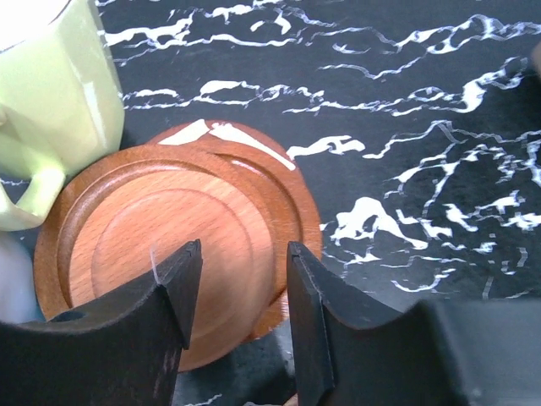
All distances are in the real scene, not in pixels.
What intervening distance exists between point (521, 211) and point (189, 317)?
0.23m

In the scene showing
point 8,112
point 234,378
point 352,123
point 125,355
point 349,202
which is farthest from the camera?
point 352,123

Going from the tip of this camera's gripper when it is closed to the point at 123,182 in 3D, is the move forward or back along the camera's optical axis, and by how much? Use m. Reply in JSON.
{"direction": "forward", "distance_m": 0.025}

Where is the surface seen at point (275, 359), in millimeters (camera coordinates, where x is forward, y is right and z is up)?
(189, 3, -81)

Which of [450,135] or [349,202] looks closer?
[349,202]

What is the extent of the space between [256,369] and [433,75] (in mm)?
240

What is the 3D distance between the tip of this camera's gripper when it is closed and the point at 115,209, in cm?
6.3

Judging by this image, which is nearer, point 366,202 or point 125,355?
point 125,355

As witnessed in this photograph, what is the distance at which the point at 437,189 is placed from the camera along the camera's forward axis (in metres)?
0.24

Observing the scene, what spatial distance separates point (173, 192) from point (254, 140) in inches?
2.68

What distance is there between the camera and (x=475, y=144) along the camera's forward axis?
259 mm

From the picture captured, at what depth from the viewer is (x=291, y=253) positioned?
12.8 centimetres

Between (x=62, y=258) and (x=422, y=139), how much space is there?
22.9 centimetres

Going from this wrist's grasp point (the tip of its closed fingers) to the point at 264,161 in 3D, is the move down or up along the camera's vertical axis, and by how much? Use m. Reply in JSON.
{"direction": "up", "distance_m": 0.042}

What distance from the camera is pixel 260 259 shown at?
16.3 centimetres

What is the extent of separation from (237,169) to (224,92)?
75 millimetres

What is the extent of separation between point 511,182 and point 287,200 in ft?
0.54

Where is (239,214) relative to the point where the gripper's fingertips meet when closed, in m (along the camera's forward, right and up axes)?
(0.021, -0.002, 0.014)

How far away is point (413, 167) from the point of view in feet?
0.80

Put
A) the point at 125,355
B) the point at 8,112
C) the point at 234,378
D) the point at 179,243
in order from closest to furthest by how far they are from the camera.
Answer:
the point at 125,355 < the point at 8,112 < the point at 179,243 < the point at 234,378

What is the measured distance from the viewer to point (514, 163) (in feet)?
0.84

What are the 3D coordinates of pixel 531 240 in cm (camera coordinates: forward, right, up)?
(23.6, 16.6, -2.4)

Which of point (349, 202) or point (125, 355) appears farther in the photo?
point (349, 202)

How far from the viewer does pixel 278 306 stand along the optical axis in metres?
0.18

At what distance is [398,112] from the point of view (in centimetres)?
26.0

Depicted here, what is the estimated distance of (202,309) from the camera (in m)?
0.15

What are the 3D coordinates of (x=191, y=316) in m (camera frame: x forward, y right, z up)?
(0.124, -0.027, -0.039)
